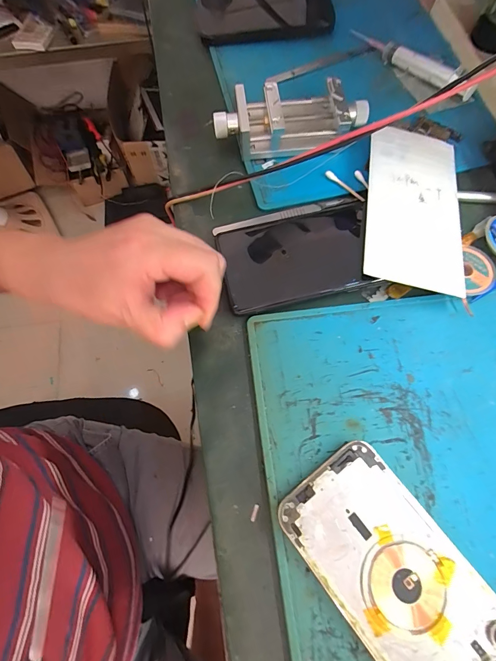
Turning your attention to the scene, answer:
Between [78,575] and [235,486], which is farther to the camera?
[78,575]

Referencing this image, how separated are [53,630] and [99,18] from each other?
101.6cm

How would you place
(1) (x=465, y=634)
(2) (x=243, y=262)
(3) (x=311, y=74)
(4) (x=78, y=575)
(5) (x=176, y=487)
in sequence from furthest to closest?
1. (2) (x=243, y=262)
2. (5) (x=176, y=487)
3. (3) (x=311, y=74)
4. (4) (x=78, y=575)
5. (1) (x=465, y=634)

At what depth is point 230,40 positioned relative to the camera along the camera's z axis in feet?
1.209

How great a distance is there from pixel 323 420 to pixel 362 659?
0.444 ft

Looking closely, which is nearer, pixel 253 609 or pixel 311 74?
pixel 253 609

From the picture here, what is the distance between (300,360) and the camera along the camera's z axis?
0.259 m

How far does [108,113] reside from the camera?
1352 mm

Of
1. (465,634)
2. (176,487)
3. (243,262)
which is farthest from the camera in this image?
(243,262)

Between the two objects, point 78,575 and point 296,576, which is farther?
point 78,575

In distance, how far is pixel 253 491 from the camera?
0.759 feet

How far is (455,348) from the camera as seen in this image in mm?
260

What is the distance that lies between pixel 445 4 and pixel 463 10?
28 millimetres

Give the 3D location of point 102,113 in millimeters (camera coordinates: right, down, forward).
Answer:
(-575, -857, 1352)

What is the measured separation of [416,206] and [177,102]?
24.9 cm

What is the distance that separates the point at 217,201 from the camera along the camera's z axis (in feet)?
0.992

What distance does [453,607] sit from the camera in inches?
7.90

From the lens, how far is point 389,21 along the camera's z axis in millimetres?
370

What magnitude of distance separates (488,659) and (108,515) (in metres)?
0.324

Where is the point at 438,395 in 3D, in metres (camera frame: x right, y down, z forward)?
(0.138, 0.047, 0.249)

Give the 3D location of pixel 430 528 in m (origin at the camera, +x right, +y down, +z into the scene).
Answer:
(0.113, 0.123, 0.213)

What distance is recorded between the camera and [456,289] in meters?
0.261

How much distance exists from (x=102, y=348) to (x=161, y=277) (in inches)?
36.85
